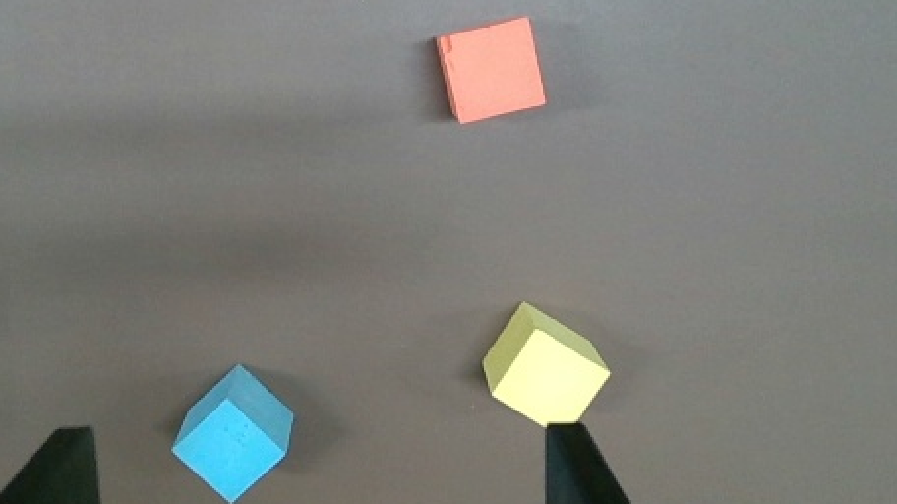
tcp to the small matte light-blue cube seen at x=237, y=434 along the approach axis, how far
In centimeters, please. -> The small matte light-blue cube seen at x=237, y=434: 36.5 centimeters.
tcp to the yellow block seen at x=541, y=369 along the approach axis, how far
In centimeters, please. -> The yellow block seen at x=541, y=369: 35.7 centimeters.
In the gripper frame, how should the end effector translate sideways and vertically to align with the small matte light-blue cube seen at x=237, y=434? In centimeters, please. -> The sideways and vertical offset from the gripper's axis to the small matte light-blue cube seen at x=237, y=434 is 8.5 centimeters to the left and 18.3 centimeters down.
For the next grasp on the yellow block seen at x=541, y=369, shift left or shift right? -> The answer is right.
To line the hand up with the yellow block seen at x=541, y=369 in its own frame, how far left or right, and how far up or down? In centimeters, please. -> The sideways and vertical offset from the gripper's axis to the yellow block seen at x=541, y=369 is 13.2 centimeters to the right and 13.2 centimeters down.
